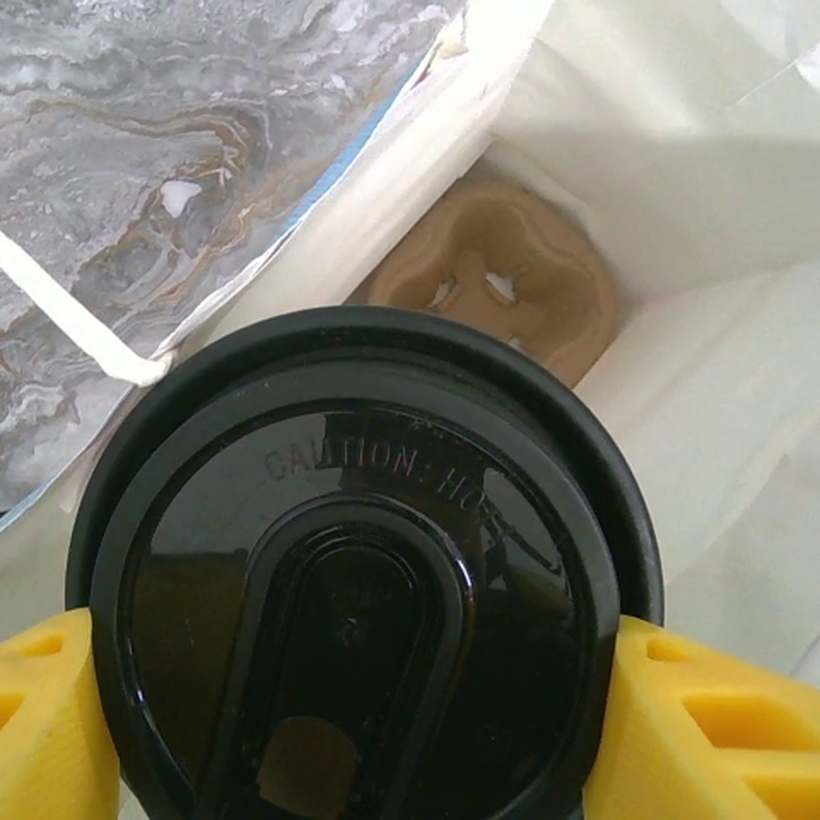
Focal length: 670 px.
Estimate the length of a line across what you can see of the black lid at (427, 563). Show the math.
True size ≈ 8.2 cm
Edges: (70, 563), (655, 563)
Size in the image = 655 − 70 = 585 px
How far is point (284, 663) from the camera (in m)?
0.087
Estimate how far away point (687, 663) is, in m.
0.077
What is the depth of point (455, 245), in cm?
34.0
